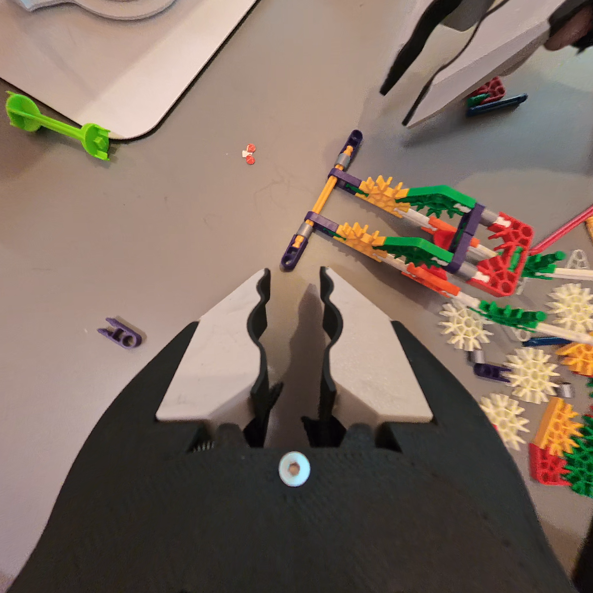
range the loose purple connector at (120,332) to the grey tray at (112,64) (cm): 18.3
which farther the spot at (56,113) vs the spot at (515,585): spot at (56,113)
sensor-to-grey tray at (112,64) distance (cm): 17.1
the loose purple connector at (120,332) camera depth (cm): 15.1
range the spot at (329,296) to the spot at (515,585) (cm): 8.4
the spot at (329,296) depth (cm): 10.6
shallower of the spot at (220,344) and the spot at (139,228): spot at (220,344)
